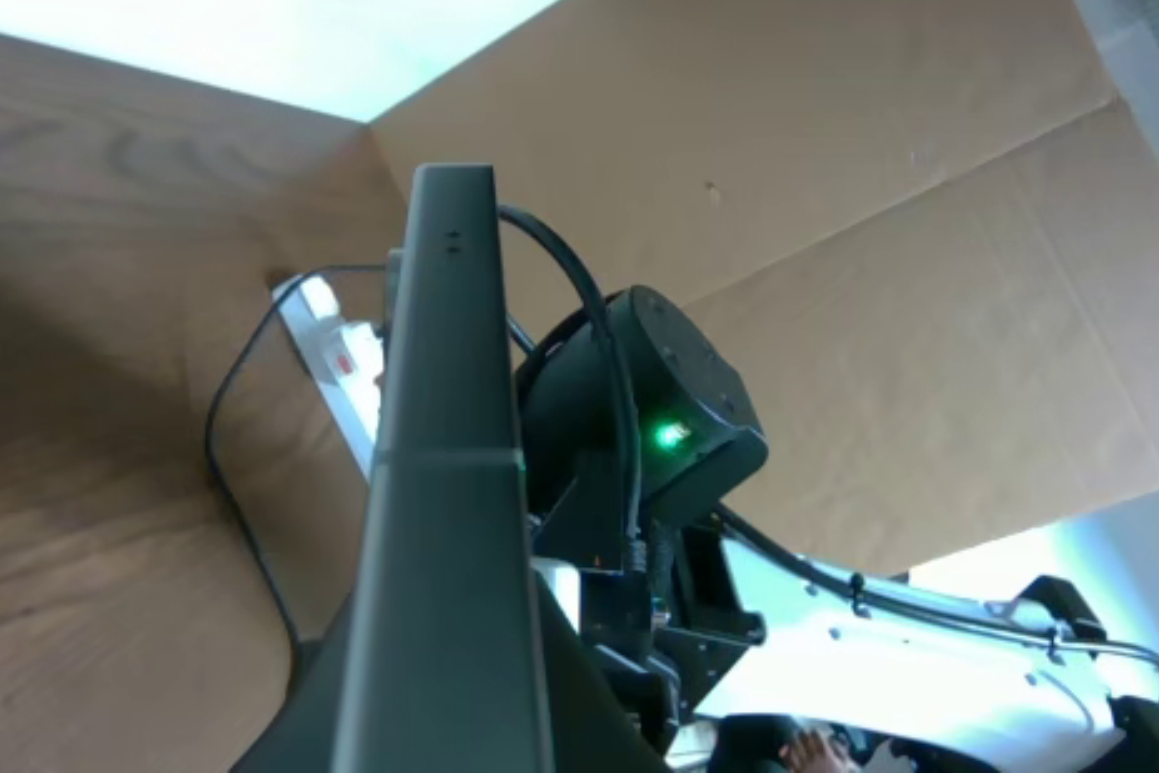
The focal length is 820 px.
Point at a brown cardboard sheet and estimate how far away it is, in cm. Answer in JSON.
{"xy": [997, 358], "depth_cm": 89.7}
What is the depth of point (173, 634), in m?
0.45
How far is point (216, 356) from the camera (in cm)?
59.1
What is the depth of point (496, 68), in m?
1.02
